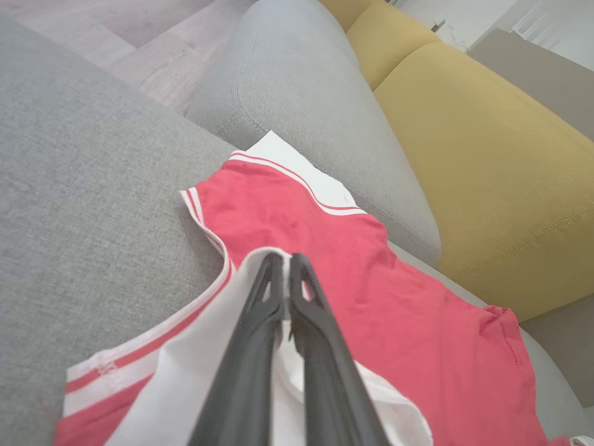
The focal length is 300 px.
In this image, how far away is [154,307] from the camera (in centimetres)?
14.0

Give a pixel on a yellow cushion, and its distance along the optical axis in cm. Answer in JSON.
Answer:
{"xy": [507, 155], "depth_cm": 68.8}

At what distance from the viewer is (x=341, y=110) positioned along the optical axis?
24.68 inches

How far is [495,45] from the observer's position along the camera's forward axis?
1.34 meters

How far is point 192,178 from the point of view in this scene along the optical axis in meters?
0.21

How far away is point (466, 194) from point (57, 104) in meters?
0.77

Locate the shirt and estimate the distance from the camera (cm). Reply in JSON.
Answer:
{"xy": [382, 297], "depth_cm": 25.2}

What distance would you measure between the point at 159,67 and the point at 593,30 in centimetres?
180.0

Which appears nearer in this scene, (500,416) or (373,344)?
(373,344)

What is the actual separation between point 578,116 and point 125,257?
4.103 feet

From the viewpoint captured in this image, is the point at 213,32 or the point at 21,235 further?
the point at 213,32

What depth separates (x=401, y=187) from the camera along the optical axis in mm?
617

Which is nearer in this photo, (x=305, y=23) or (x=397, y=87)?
(x=305, y=23)

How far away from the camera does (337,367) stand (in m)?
0.06

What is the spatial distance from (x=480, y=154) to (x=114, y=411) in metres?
0.85

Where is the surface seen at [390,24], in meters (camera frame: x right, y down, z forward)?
(0.497, -1.060, 1.574)

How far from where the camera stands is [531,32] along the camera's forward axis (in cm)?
141.2

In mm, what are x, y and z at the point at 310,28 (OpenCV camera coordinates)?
(47, -657, 987)

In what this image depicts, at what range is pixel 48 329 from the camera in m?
0.11
